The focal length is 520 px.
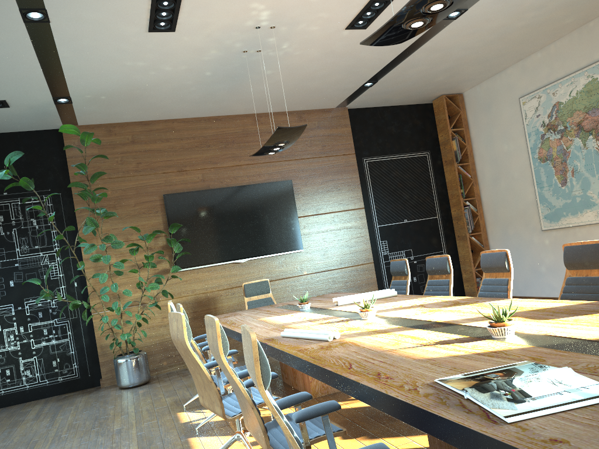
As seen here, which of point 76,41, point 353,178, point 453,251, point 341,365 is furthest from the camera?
point 453,251

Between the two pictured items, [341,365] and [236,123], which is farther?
[236,123]

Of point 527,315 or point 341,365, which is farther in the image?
point 527,315

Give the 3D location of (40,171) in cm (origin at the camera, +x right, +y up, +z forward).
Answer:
(-364, 108, 728)

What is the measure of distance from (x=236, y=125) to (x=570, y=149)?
4.88 meters

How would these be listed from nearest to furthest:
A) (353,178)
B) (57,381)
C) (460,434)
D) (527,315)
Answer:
(460,434), (527,315), (57,381), (353,178)

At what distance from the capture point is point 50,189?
7.31 m

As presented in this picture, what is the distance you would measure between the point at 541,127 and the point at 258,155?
4449 millimetres

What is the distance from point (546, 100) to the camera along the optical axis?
7.46 meters

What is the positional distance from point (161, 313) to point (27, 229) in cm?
217

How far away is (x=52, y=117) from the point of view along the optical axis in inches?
272

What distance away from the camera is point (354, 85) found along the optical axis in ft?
25.2

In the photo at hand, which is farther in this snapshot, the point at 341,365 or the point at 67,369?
the point at 67,369

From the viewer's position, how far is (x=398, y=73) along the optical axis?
7.44 metres

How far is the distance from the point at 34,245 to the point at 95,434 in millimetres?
3364

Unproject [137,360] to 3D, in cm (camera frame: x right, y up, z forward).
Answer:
(-214, -148, 684)

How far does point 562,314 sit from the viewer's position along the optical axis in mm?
2887

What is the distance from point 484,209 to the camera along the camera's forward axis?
9.07 m

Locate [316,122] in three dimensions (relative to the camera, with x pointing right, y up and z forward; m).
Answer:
(0.29, 2.09, 8.59)

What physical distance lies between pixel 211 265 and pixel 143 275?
0.99 metres

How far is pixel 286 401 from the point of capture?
253 cm

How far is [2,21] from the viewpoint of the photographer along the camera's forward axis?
4.36 meters

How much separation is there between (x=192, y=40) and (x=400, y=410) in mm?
4615
